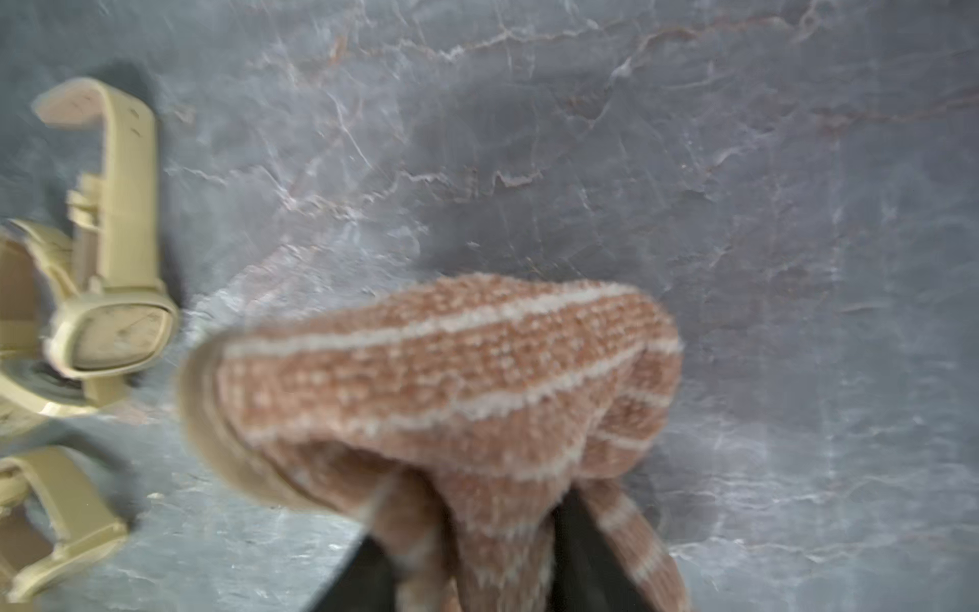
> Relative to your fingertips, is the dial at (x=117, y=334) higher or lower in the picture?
higher
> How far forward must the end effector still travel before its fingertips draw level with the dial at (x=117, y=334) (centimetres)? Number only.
5.5
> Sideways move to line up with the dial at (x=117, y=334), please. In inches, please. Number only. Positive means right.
-5.9
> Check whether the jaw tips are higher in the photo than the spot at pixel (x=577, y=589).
yes
